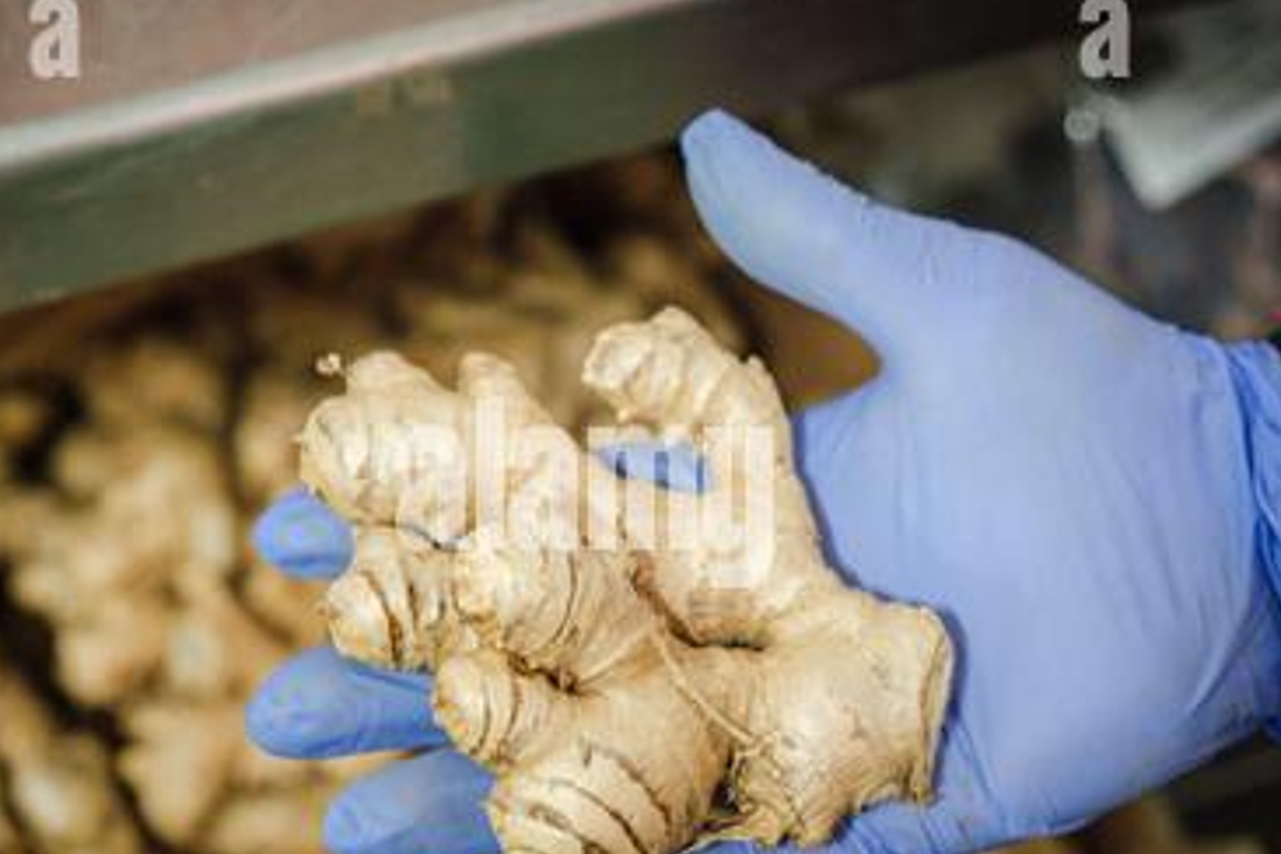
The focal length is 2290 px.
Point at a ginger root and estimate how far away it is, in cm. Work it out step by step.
Pixel: (624, 610)
Opposite edges: (330, 400), (925, 792)
Size in pixels = sqrt((925 - 330)^2 + (792 - 400)^2) = 713 px
Real size: about 12.8 cm
Depth = focal length * real size / size in pixels = 2290 * 12.8 / 713 = 41.1 cm
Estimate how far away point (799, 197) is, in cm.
44.8
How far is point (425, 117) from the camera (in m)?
0.443
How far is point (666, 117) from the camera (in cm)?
46.2
